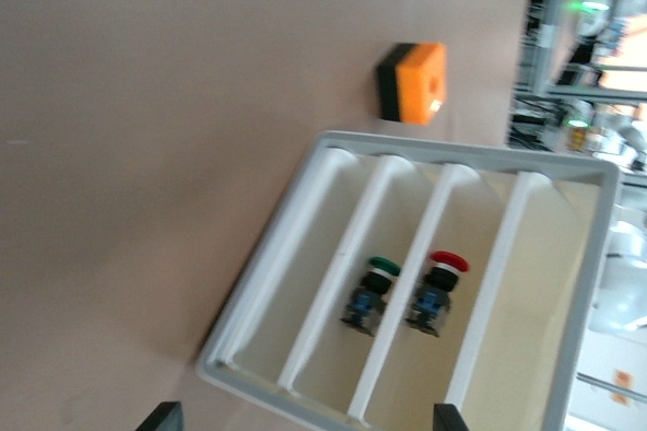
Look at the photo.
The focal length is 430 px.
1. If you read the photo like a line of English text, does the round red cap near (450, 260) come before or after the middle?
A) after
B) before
A
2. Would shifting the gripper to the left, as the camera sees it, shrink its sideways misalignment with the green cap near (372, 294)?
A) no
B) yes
A
